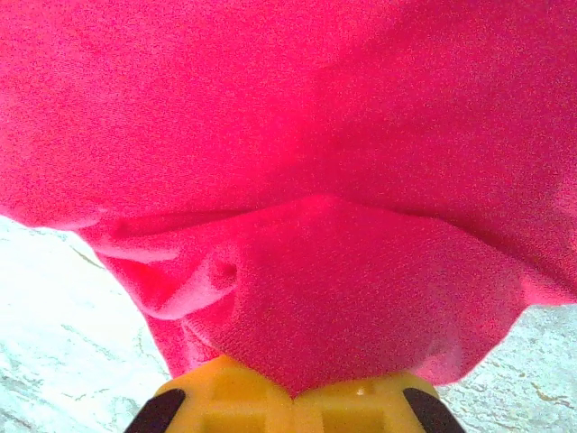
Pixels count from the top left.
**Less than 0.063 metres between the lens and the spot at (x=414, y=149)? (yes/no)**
no

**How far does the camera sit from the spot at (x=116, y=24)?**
roughly 130 millimetres

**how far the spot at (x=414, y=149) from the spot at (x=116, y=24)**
roughly 117 millimetres

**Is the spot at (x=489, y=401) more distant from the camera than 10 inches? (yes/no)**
no

